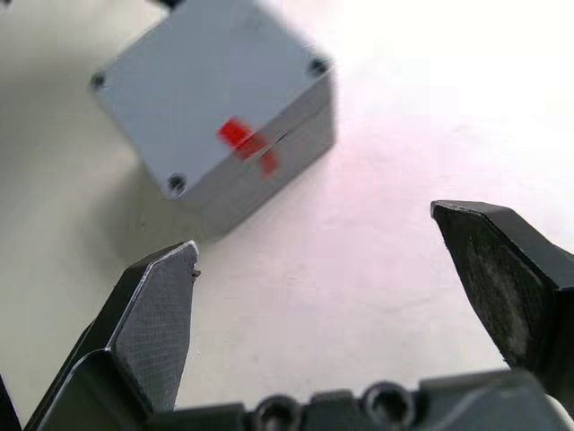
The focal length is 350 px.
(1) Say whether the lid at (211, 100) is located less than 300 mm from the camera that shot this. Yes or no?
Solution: Yes
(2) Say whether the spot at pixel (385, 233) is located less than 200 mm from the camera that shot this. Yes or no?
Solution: Yes
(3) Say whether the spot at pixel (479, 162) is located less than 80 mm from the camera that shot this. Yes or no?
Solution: No
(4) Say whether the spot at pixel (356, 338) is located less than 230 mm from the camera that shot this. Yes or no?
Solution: Yes
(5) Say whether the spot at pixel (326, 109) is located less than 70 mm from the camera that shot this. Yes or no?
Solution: No
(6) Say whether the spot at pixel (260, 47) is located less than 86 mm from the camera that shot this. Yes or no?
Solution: No
